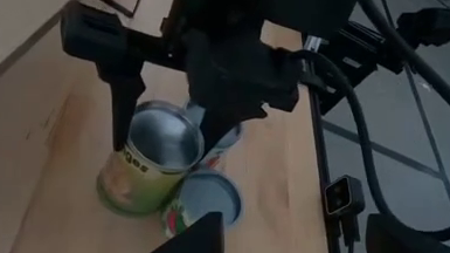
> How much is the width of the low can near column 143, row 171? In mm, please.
Somewhere near 52 mm.
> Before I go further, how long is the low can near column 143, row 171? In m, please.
0.115 m or so.
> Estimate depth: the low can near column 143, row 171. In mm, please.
Looks like 306 mm.
